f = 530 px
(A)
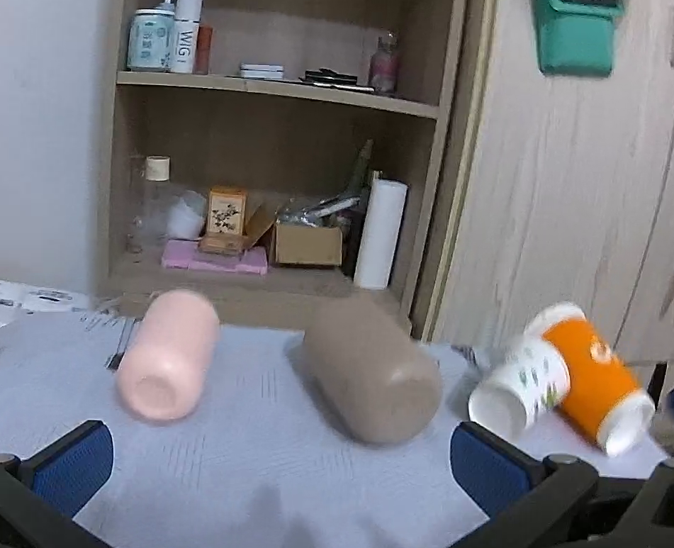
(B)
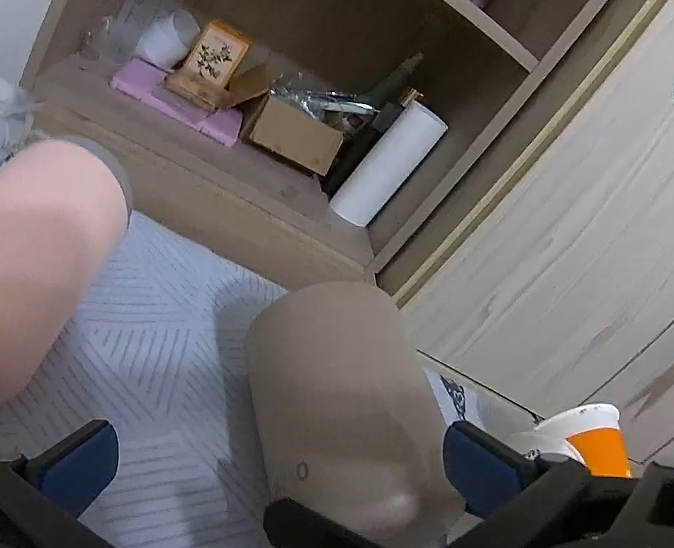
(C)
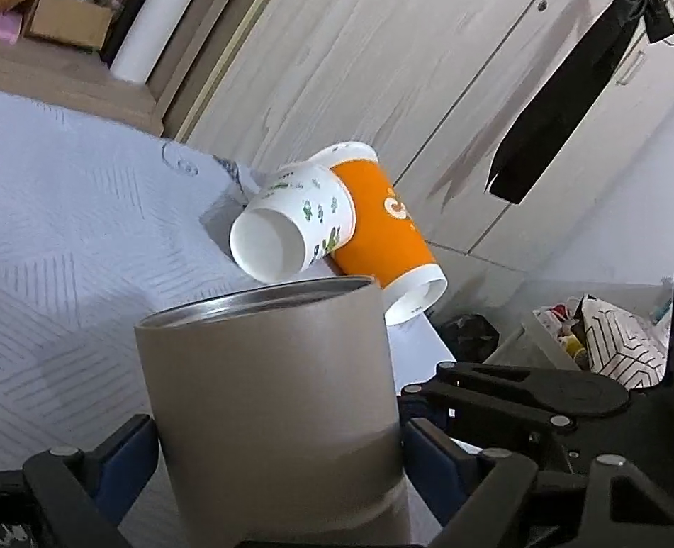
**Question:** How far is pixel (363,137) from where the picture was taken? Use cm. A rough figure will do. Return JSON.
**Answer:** {"answer_cm": 79}

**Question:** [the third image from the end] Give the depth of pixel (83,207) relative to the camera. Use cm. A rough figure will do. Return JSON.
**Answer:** {"answer_cm": 102}

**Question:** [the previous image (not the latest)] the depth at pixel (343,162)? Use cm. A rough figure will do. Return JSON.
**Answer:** {"answer_cm": 69}

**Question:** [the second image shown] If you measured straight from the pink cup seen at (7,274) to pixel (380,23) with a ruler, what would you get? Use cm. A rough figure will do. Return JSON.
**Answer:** {"answer_cm": 73}

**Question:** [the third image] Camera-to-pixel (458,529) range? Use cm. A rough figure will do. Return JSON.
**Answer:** {"answer_cm": 7}

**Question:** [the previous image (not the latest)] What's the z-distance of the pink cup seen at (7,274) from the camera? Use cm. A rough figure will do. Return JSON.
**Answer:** {"answer_cm": 13}

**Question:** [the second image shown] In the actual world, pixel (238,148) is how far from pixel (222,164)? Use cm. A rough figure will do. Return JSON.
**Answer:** {"answer_cm": 6}

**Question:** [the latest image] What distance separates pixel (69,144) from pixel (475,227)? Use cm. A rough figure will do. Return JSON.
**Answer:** {"answer_cm": 95}

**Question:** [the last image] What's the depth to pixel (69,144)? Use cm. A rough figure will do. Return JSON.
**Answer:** {"answer_cm": 32}

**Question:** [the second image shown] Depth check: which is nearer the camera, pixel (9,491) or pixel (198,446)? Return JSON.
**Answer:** {"answer": "pixel (9,491)"}

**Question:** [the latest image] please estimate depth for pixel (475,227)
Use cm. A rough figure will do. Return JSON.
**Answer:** {"answer_cm": 113}

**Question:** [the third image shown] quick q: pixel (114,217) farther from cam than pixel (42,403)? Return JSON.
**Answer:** {"answer": true}

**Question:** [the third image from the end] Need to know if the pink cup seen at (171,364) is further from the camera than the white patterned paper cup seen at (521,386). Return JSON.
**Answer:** {"answer": false}

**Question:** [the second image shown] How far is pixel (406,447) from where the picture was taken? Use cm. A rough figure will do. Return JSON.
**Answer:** {"answer_cm": 17}

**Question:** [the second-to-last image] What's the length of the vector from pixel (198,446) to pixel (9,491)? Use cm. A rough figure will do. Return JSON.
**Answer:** {"answer_cm": 14}

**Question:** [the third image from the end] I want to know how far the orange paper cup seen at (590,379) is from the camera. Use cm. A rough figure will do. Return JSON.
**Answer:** {"answer_cm": 41}

